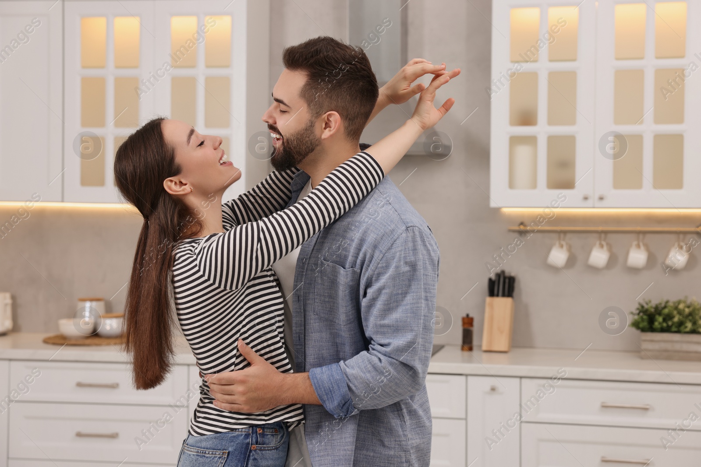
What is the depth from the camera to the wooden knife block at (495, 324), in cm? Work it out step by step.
Opposite edges: (500, 297), (496, 351)
Real span across the line of sight: about 23.8 cm
Span in pixels = sqrt((500 - 496)^2 + (351 - 297)^2) = 54 px
Focal length: about 610 px
Depth = focal length * real span / span in pixels = 610 * 23.8 / 54 = 268.9 cm
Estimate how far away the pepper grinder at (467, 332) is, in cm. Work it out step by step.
Opposite edges: (467, 313), (467, 350)
Real span across the line of sight: about 16.4 cm
Span in pixels = 350 - 313 = 37 px
Depth = focal length * real span / span in pixels = 610 * 16.4 / 37 = 270.4 cm
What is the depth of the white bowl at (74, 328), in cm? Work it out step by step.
Opposite edges: (58, 327), (94, 326)
Real span across the line of sight: about 16.1 cm
Span in pixels = sqrt((94 - 58)^2 + (327 - 326)^2) = 36 px
Depth = focal length * real span / span in pixels = 610 * 16.1 / 36 = 272.8 cm
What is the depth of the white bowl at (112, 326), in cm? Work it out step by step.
Opposite edges: (97, 330), (122, 330)
Real span across the line of sight: about 11.5 cm
Span in pixels = 122 - 97 = 25 px
Depth = focal length * real span / span in pixels = 610 * 11.5 / 25 = 280.6 cm
